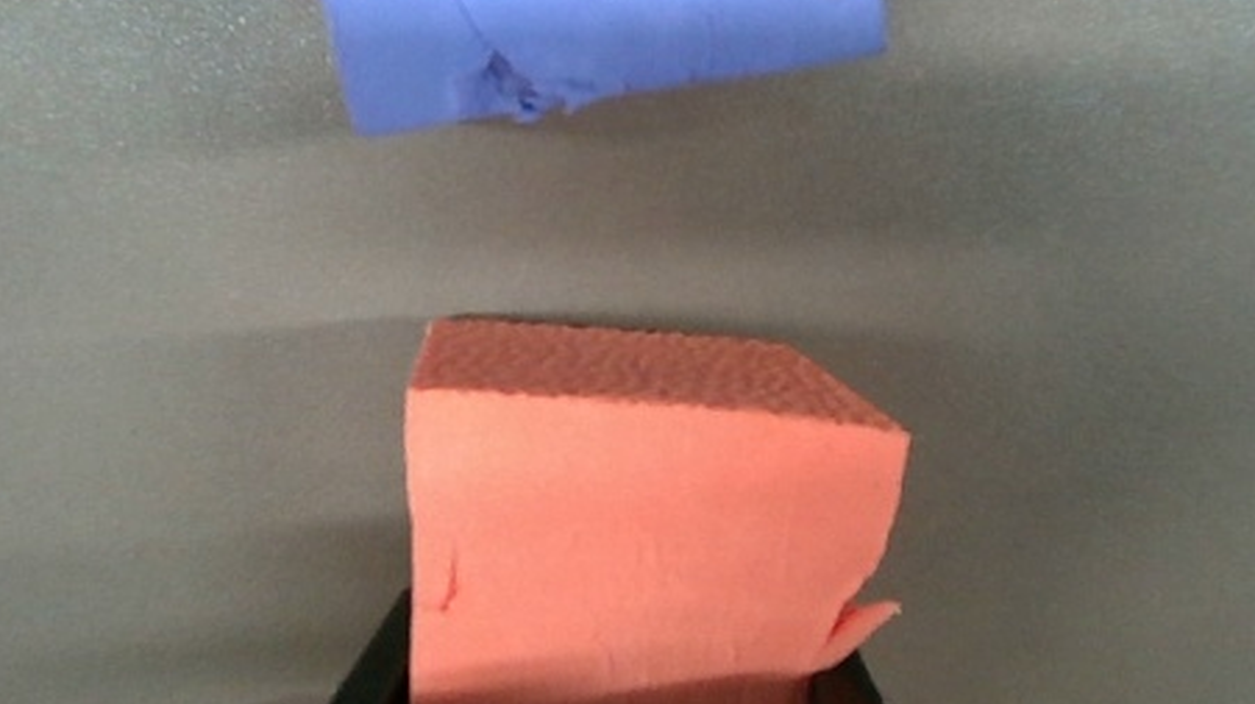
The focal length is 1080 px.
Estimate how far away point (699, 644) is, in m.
0.135
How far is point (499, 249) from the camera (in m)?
0.183
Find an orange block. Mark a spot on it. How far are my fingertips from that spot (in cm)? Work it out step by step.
Where the fingertips would meet: at (620, 689), depth: about 16.4 cm
Orange block: at (652, 513), depth: about 13.1 cm
Forward = object depth - fingertip depth = 13.1 - 16.4 = -3.3 cm
Right of the fingertips: about 0.6 cm
Down from the fingertips: about -3.4 cm
Straight-line distance = sqrt(forward^2 + right^2 + down^2) = sqrt((-3.3)^2 + 0.6^2 + (-3.4)^2) = 4.8 cm
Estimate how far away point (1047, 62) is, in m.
0.188
